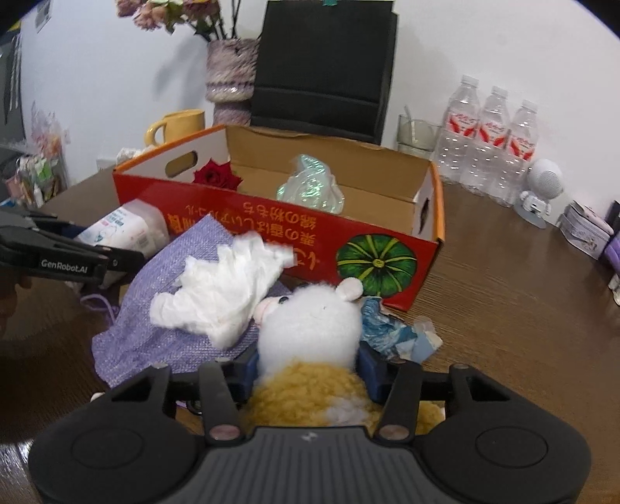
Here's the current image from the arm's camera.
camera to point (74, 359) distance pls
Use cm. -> 15.8 cm
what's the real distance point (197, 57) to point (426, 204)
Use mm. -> 753 mm
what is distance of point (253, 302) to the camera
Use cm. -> 17.2 cm
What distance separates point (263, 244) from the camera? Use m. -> 0.189 m
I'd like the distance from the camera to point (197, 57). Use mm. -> 581 mm
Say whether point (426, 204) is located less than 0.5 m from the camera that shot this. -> yes
